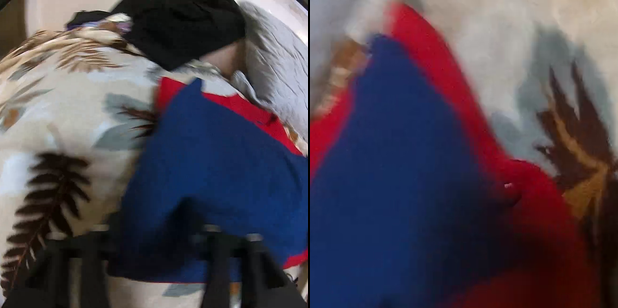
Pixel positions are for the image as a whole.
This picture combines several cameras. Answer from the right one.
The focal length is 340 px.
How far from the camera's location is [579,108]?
106 mm

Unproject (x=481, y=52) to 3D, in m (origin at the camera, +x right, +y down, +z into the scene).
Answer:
(0.009, -0.048, 0.154)

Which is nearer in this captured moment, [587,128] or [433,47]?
[587,128]

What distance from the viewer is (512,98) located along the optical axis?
13.2 cm

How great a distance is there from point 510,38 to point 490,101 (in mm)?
30

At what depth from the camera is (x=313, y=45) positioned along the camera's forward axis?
27.1 cm

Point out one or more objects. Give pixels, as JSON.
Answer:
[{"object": "garment", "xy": [393, 224]}]

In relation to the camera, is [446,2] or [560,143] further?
[446,2]

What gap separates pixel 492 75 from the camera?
14.4 cm

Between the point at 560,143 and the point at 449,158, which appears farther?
the point at 449,158

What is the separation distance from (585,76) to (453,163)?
0.216 feet

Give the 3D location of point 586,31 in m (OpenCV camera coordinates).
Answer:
(0.045, -0.046, 0.112)

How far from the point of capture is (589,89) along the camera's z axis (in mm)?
105

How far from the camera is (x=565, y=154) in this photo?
10.5 centimetres

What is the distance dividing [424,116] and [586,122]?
3.43 inches

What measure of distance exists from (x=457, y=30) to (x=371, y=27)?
9.9cm

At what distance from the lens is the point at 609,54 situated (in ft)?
0.336

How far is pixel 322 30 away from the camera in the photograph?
10.39 inches
